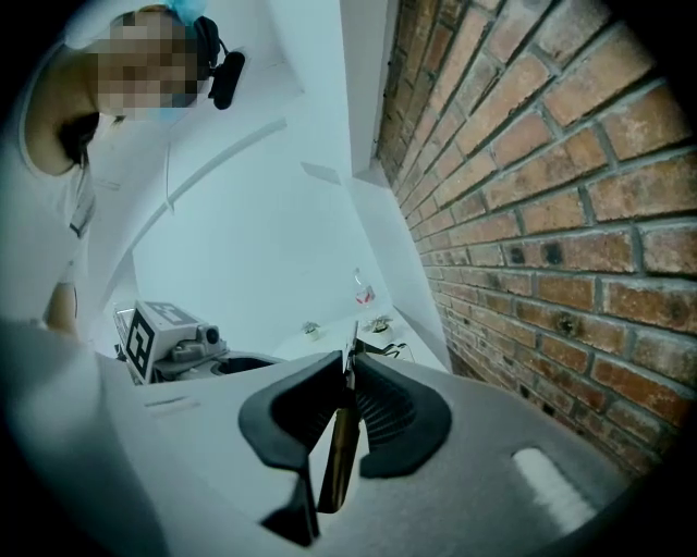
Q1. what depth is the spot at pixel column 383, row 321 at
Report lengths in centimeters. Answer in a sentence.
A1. The camera is separated from the spot at pixel column 383, row 321 by 44.1 centimeters.

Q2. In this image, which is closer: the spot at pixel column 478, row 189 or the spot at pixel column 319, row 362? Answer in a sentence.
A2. Checking the spot at pixel column 478, row 189 against the spot at pixel column 319, row 362, the one with less depth is the spot at pixel column 319, row 362.

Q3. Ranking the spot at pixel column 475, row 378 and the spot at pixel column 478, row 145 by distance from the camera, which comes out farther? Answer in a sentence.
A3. Of the spot at pixel column 475, row 378 and the spot at pixel column 478, row 145, the one farther from the camera is the spot at pixel column 475, row 378.

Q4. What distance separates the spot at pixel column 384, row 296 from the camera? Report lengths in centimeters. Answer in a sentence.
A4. Seen from the camera, the spot at pixel column 384, row 296 lies at a depth of 83.0 centimeters.

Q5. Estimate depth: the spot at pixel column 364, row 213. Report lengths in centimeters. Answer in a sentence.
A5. The camera is separated from the spot at pixel column 364, row 213 by 74.7 centimeters.

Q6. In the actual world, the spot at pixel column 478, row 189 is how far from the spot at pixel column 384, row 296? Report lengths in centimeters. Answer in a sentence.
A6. The distance of the spot at pixel column 478, row 189 from the spot at pixel column 384, row 296 is about 64.0 centimeters.

